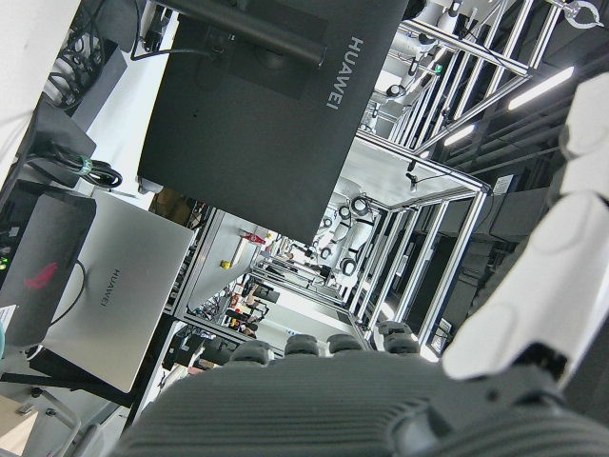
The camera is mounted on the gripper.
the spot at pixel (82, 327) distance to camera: 817 millimetres
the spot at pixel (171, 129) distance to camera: 708 millimetres
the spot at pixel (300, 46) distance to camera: 591 millimetres
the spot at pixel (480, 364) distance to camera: 82 millimetres
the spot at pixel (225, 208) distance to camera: 716 millimetres
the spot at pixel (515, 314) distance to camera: 82 millimetres
